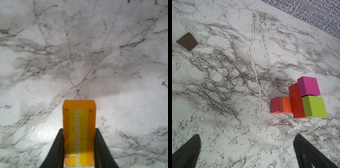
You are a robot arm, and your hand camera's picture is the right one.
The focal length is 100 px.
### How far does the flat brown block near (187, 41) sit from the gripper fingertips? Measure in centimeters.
23.2

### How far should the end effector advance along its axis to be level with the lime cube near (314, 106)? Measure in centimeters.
5.6

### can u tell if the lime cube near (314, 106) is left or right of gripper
right

